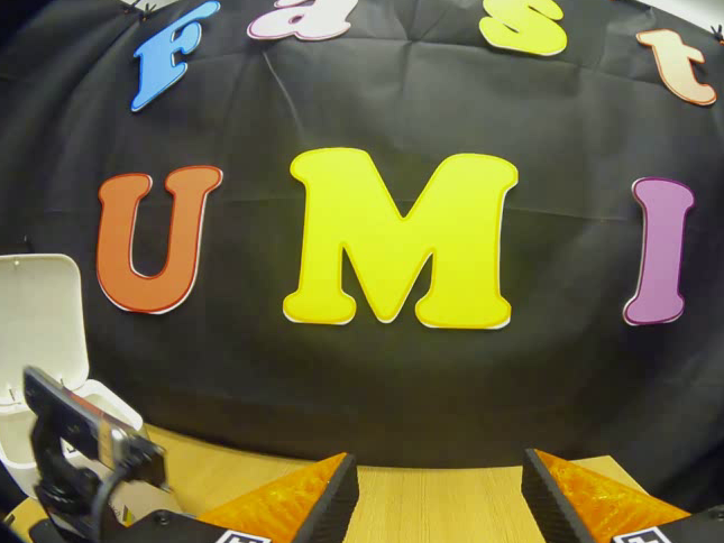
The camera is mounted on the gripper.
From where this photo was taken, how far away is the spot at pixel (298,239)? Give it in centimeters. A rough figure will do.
69 cm

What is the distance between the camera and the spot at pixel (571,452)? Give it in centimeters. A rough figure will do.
62 cm

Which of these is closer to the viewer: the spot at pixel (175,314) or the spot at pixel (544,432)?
the spot at pixel (544,432)

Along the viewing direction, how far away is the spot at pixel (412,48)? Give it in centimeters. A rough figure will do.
66 cm

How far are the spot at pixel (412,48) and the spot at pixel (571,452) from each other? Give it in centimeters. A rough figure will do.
109 cm

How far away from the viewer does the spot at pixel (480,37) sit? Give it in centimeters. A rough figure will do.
64 cm

